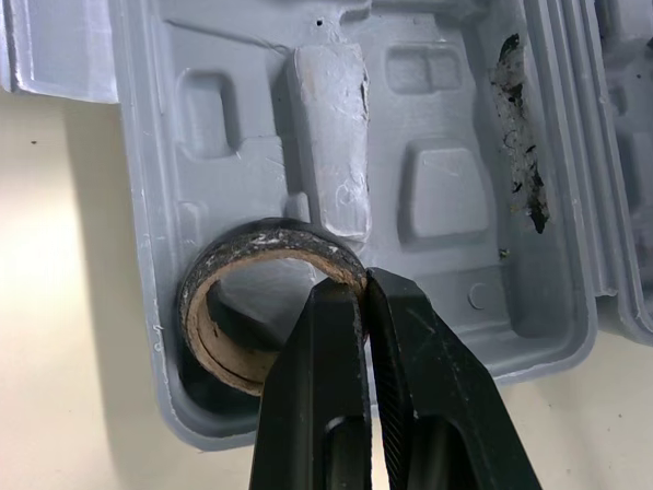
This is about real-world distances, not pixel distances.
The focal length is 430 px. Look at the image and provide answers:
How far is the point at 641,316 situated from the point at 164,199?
0.133 meters

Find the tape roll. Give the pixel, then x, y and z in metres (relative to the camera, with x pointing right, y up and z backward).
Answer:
(263,242), at (-0.014, 0.001, -0.100)

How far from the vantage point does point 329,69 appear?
114 mm

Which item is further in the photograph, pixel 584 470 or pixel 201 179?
pixel 584 470

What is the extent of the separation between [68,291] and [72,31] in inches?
2.42

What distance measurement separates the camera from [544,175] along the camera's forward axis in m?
0.127

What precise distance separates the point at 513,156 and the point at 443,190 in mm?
26

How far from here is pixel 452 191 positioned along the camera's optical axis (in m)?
0.128

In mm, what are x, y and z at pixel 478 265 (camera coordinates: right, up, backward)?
(47, -6, -131)

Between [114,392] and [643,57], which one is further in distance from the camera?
[643,57]

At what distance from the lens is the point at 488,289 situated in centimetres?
13.1

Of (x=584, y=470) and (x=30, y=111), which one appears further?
(x=584, y=470)

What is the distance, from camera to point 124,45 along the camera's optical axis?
9.8 cm

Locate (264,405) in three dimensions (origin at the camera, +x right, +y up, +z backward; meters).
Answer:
(-0.009, -0.023, -0.063)

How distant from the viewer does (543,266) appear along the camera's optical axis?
12.8 centimetres

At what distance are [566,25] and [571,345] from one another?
9.4cm

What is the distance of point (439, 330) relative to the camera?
0.073m

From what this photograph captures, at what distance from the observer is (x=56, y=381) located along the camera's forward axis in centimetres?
10.5
